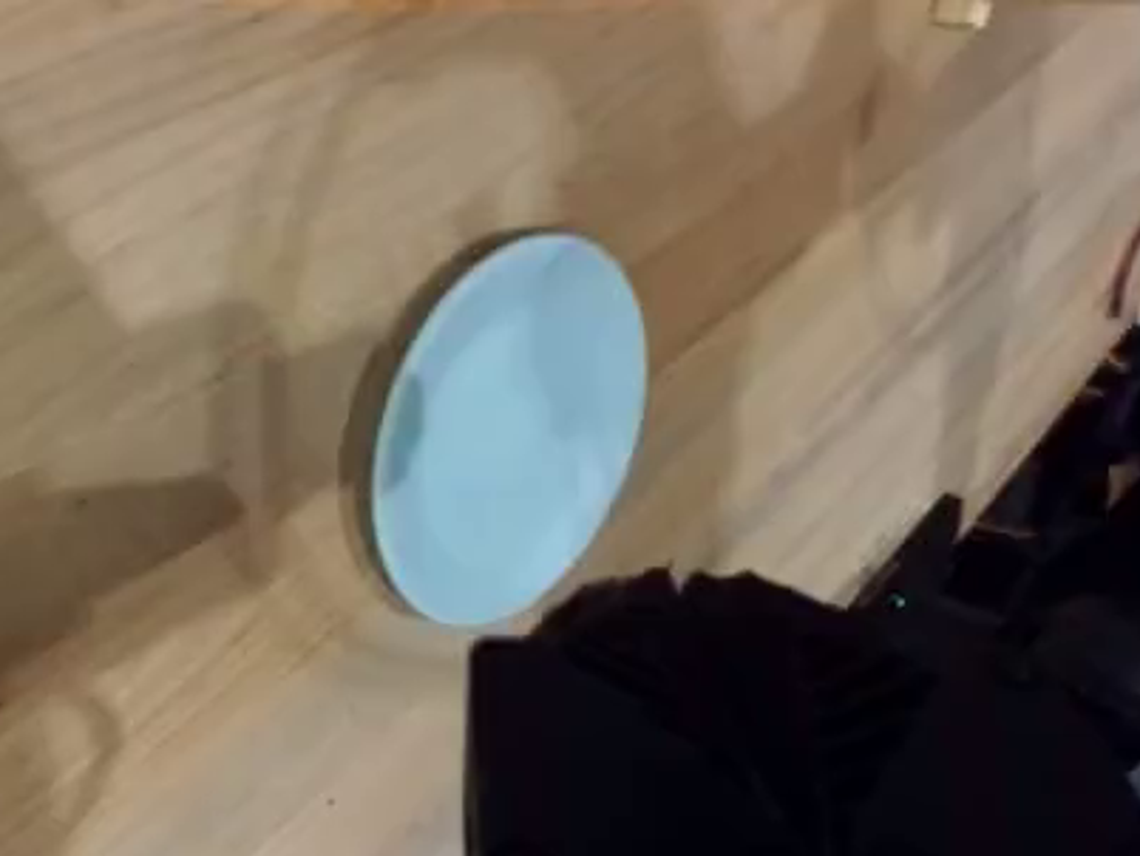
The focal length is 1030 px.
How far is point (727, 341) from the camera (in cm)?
37.8
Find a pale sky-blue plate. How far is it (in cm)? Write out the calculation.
Pixel: (517, 398)
Edges: (450, 621), (568, 237)
Span in the image = √((568 − 450)² + (621 − 237)²) = 402 px
Physical span ≈ 11.3 cm
Distance = focal length × physical span ÷ span in the image = 1030 × 11.3 ÷ 402 = 29.0 cm
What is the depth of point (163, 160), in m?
0.20
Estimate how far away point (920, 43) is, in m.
0.41
